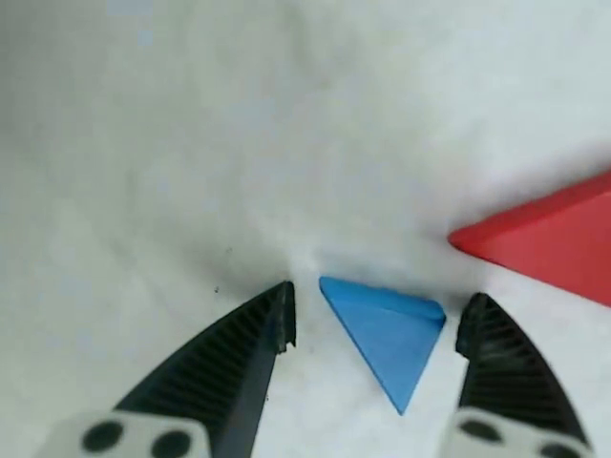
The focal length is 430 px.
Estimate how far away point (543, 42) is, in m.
0.09
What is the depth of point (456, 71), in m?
0.10
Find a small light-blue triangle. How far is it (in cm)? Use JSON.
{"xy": [387, 329], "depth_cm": 12.1}
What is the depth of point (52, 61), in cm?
9.7
